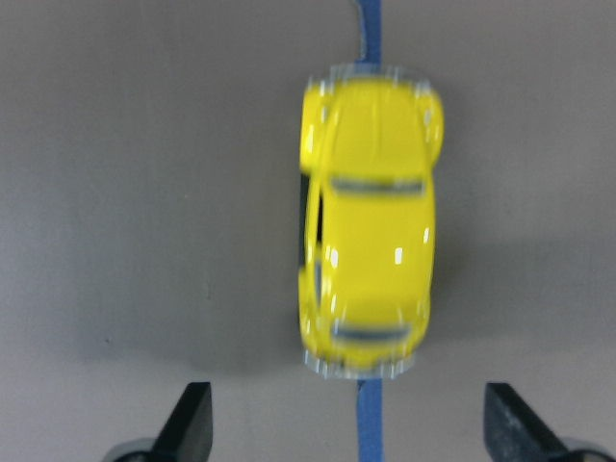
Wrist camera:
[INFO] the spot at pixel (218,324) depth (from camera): 178 millimetres
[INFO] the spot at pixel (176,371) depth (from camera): 179 millimetres
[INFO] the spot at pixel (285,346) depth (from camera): 181 millimetres
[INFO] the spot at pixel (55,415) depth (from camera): 178 millimetres
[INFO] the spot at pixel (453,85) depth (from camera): 171 millimetres
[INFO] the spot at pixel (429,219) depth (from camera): 140 millimetres
